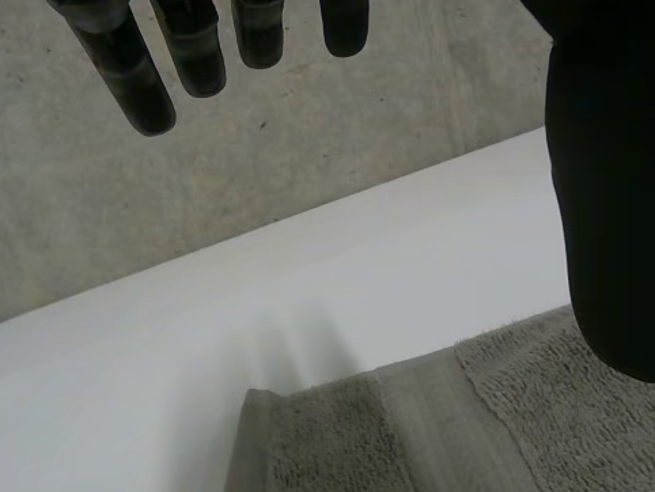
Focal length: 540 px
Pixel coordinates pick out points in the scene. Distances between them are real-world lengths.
**Question:** Now find how far pixel (x=29, y=315) is from pixel (x=310, y=311). A rough figure will do.
**Answer:** about 324 millimeters

**Question:** Camera distance of pixel (x=310, y=311)? A rough figure will do.
**Answer:** about 381 millimeters

**Question:** distance between pixel (x=83, y=184) and pixel (x=281, y=117)? A rough figure will do.
**Answer:** about 204 millimeters

**Question:** Tell me which of pixel (x=29, y=315) and pixel (x=19, y=415) sits nearer to the lens.
**Answer:** pixel (x=19, y=415)

**Question:** If I'm looking through this camera, how far away is pixel (x=281, y=117)? A rough figure will do.
**Answer:** about 561 millimeters

